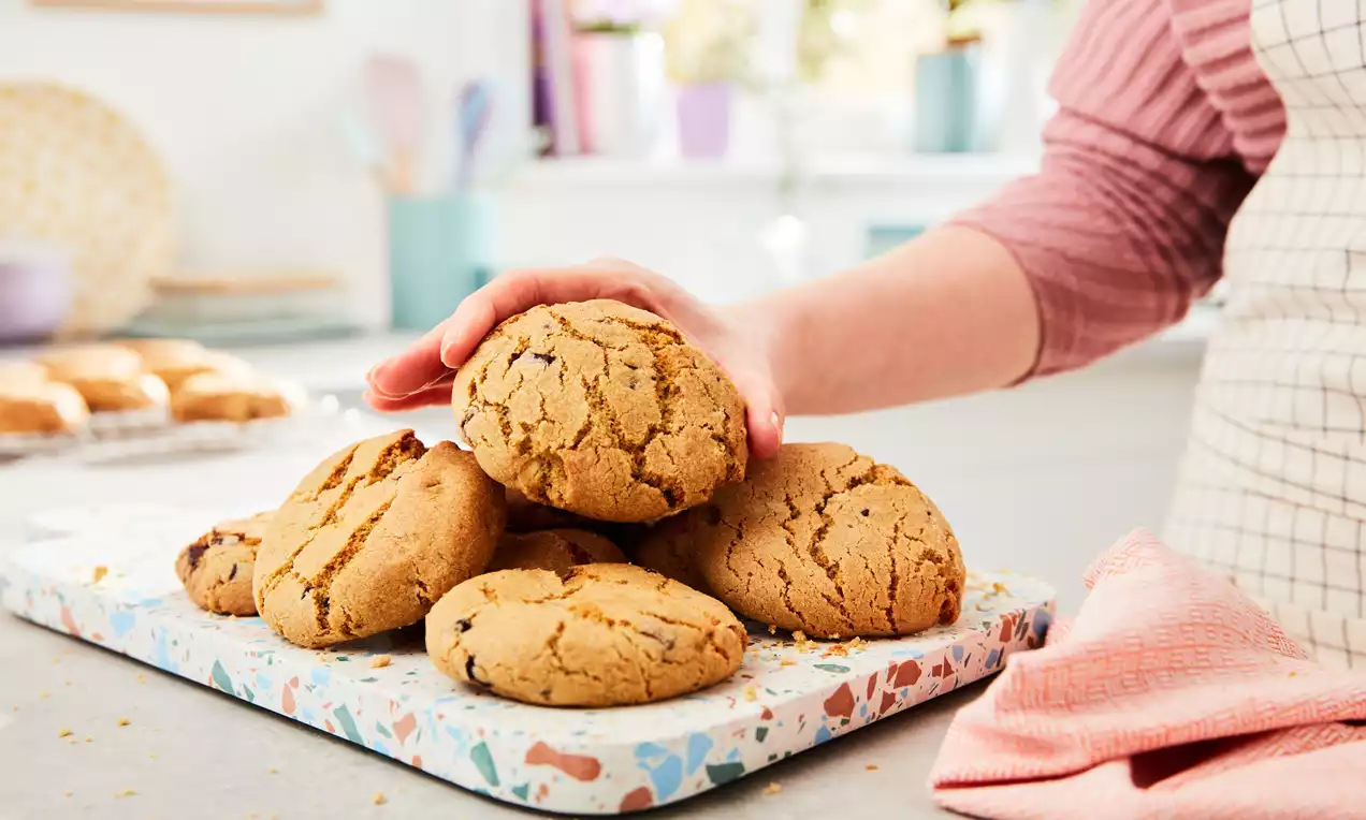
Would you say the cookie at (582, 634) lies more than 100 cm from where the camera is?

No.

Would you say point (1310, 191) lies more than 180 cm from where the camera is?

No.

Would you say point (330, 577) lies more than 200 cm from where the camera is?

No.

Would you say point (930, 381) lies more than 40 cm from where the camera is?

Yes.

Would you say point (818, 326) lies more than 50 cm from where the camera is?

Yes.

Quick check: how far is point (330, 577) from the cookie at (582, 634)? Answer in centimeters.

About 9.4 cm, straight-line.

